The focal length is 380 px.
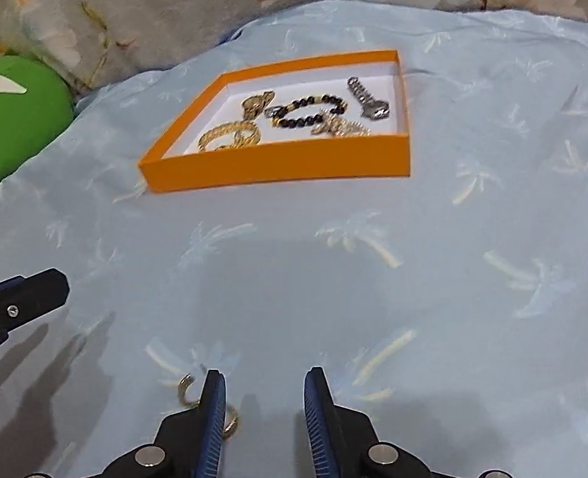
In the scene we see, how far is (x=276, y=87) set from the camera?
1.393ft

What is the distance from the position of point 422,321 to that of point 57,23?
702mm

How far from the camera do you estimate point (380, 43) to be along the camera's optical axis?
0.398 m

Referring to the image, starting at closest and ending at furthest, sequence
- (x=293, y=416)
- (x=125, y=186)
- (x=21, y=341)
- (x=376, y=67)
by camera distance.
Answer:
(x=293, y=416) → (x=21, y=341) → (x=125, y=186) → (x=376, y=67)

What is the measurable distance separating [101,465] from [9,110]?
2.113 feet

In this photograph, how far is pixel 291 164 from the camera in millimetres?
260

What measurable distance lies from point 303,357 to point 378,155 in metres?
0.142

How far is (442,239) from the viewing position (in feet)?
0.648

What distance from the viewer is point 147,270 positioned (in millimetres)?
229

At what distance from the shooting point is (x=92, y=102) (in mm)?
608

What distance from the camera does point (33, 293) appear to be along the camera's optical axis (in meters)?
0.140

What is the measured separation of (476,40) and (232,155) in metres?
0.328

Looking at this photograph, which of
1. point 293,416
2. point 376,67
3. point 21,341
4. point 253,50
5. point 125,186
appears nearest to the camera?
point 293,416

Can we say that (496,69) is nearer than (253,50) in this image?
Yes

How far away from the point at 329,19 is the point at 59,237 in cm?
41.5

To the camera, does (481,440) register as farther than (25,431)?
No

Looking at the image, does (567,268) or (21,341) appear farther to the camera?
(21,341)

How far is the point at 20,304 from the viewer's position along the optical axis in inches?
5.16

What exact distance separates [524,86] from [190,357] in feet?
1.230

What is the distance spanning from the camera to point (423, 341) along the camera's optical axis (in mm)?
153

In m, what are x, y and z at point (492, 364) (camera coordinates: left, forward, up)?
(-0.082, 0.136, -0.048)

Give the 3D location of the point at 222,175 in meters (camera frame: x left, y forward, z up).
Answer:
(0.051, 0.278, 0.047)

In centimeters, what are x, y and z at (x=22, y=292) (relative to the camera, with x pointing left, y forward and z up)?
(11.5, 13.4, -2.0)
